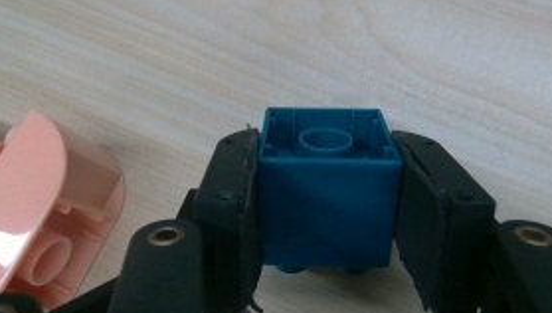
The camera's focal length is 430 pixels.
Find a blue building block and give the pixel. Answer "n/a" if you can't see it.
column 325, row 187

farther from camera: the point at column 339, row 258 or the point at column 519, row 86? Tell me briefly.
Probably the point at column 519, row 86.

